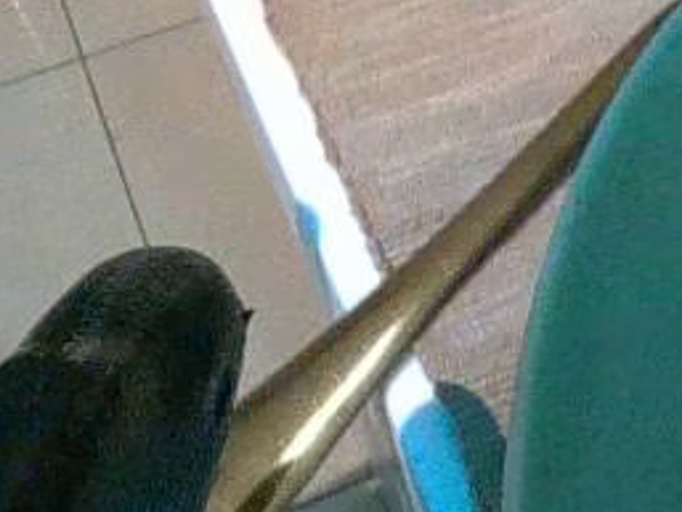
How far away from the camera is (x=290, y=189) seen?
0.517 feet

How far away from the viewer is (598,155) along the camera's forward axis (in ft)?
0.382

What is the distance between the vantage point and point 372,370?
0.141m

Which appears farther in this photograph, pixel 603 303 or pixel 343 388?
pixel 343 388

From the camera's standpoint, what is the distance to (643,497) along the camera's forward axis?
102mm

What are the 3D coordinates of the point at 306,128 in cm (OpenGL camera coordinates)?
(-0.5, 1.9, -16.1)

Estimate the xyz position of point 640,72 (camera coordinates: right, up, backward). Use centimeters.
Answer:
(3.4, 2.1, -12.0)

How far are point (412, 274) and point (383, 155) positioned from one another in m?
0.021

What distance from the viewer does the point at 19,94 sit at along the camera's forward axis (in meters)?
1.064

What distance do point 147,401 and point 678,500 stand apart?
0.052 meters

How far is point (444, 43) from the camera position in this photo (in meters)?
0.165

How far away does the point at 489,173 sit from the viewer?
0.505ft

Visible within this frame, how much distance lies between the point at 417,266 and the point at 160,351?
0.063 metres

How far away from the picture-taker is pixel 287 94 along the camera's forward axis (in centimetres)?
16.4

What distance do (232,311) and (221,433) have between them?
0.036 ft

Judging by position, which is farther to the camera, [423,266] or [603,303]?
[423,266]

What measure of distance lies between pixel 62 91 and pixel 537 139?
96.1 cm

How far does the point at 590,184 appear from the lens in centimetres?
11.5

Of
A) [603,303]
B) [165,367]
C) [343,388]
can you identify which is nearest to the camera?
[165,367]

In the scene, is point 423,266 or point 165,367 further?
point 423,266

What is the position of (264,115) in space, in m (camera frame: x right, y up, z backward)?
(-0.011, 0.021, -0.163)

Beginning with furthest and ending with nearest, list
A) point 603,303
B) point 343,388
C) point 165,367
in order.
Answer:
point 343,388
point 603,303
point 165,367
